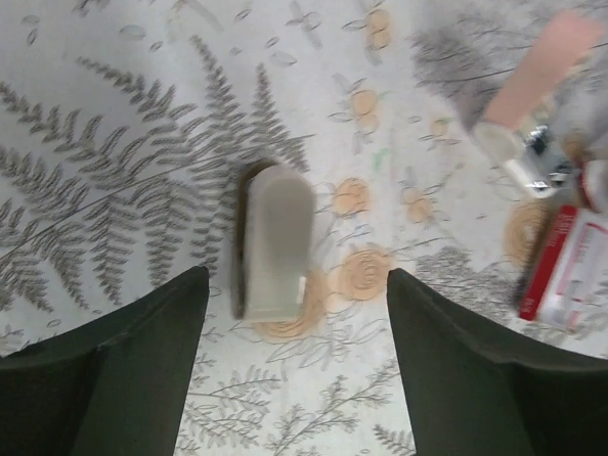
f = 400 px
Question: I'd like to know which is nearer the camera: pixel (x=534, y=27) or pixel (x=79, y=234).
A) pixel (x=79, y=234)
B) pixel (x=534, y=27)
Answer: A) pixel (x=79, y=234)

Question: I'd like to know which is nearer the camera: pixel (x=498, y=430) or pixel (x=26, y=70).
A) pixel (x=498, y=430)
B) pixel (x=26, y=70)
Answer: A) pixel (x=498, y=430)

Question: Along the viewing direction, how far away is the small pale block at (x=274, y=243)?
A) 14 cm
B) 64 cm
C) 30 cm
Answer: A) 14 cm

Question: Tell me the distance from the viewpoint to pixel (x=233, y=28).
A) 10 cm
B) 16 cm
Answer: B) 16 cm

